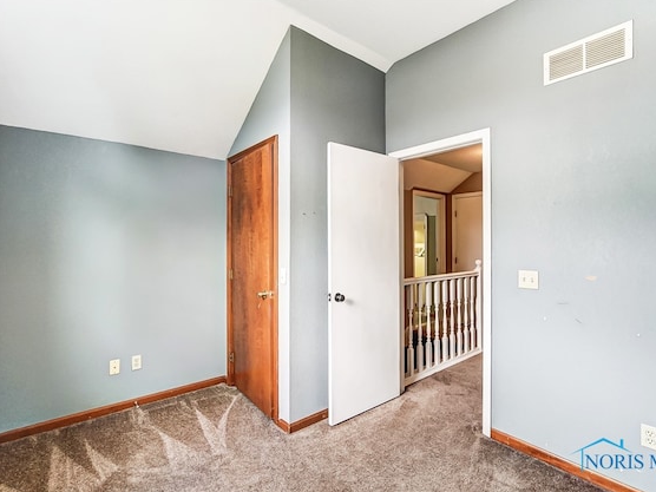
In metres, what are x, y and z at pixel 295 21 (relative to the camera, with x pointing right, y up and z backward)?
(-0.21, 1.47, -2.15)

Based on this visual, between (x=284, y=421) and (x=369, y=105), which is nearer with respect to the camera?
(x=284, y=421)

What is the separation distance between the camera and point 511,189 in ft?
6.68

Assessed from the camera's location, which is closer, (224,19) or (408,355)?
(224,19)

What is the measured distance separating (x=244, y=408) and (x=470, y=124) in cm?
262

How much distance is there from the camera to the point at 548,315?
190cm

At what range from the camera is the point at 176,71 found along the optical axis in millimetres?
2181

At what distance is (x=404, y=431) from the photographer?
2203 mm

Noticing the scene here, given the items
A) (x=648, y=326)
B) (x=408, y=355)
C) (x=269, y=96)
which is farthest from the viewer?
(x=408, y=355)

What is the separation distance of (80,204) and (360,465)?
2506mm

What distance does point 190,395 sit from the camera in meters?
2.75

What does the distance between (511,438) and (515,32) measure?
2.49 m

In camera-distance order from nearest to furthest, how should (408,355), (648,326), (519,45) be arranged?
(648,326)
(519,45)
(408,355)

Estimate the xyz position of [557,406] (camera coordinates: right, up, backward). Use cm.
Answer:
(130, -91, -187)

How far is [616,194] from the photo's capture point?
1668 mm

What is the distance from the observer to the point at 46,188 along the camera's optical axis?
7.30 ft

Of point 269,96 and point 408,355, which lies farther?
point 408,355

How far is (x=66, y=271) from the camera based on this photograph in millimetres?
2285

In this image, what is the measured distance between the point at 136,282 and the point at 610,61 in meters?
3.28

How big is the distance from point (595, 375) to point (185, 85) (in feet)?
9.97

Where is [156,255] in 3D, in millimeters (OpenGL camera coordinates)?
(-1379, -75, -2651)

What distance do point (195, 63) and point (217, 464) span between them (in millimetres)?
2477

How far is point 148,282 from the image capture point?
103 inches
